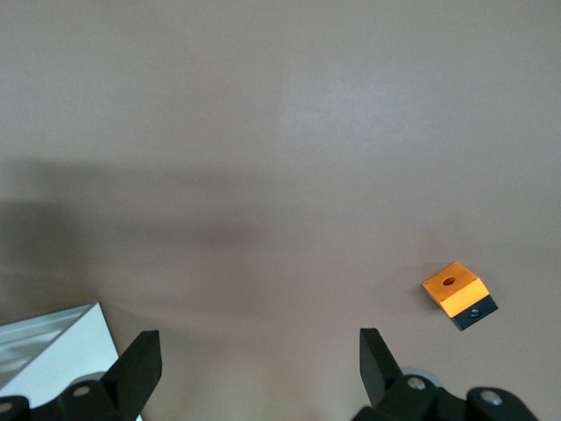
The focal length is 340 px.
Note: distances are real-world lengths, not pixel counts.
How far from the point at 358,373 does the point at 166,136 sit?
0.555 m

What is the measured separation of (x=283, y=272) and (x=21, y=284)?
475mm

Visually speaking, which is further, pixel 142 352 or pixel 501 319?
pixel 501 319

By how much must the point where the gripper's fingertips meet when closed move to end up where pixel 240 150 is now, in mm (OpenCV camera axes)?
(-58, -161, 393)

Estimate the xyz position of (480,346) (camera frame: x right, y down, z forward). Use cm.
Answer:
(37.4, 25.3, 63.3)

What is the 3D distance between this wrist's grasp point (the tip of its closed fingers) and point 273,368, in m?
0.538

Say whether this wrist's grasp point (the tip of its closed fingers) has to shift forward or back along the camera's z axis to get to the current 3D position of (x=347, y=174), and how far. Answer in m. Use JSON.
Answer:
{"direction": "forward", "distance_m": 0.401}

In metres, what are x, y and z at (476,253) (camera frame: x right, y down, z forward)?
(0.341, 0.074, 0.593)

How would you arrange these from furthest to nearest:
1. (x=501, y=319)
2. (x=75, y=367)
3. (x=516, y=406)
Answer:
(x=501, y=319), (x=75, y=367), (x=516, y=406)

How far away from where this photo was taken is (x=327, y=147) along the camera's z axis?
556 mm

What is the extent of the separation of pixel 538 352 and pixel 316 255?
0.467 metres

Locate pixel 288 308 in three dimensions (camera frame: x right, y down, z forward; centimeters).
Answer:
(1.1, 17.6, 61.8)

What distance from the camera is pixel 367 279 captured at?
1.985 feet

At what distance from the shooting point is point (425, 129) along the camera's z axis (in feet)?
1.798

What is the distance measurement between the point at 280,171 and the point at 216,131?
0.407ft

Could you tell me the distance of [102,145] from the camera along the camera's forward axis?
21.87 inches

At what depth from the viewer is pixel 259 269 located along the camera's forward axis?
23.69 inches

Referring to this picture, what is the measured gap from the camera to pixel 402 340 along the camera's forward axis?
631 millimetres

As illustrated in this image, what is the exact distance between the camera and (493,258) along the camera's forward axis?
1.951 ft

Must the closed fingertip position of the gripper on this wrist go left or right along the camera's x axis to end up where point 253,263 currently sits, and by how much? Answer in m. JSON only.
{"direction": "left", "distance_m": 0.040}

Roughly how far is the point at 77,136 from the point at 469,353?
0.799m

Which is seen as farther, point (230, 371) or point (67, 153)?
point (230, 371)

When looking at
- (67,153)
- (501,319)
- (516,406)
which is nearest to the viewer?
(516,406)

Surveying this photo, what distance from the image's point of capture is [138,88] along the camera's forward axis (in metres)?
0.536

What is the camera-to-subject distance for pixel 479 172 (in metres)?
0.563

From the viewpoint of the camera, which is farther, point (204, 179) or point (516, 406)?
point (204, 179)

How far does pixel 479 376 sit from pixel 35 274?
850mm
